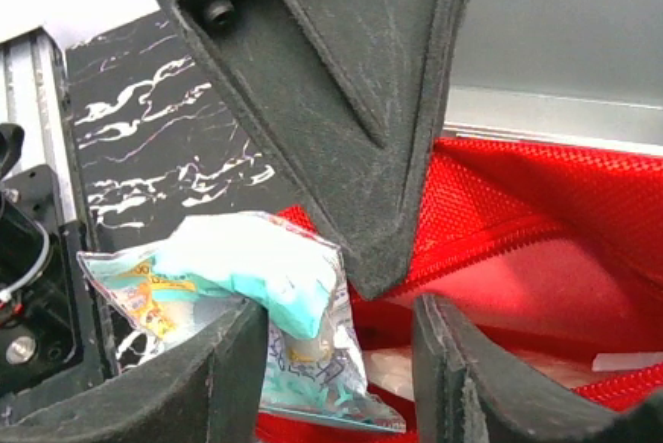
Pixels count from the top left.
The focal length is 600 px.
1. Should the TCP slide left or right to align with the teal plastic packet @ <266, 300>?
left
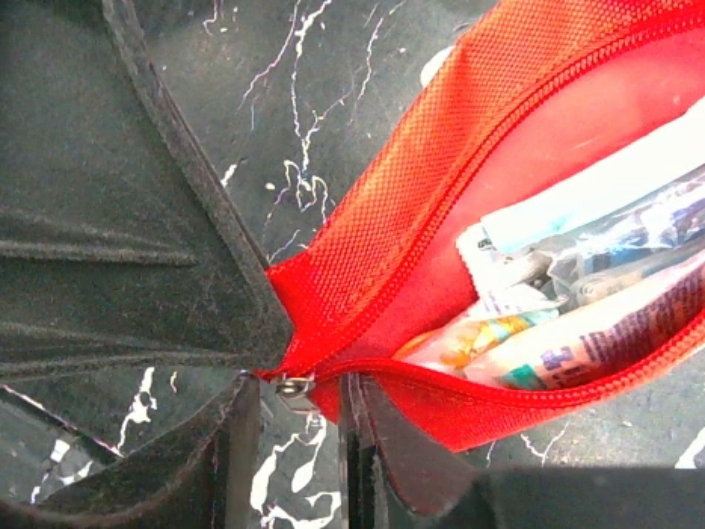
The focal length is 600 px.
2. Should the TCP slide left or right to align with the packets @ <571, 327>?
right
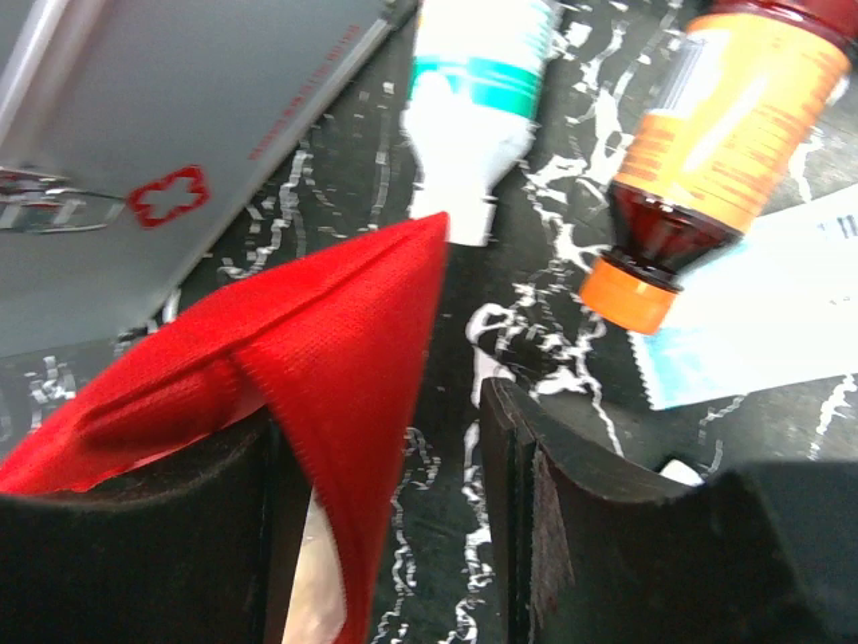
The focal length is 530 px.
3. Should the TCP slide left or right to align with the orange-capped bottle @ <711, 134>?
right
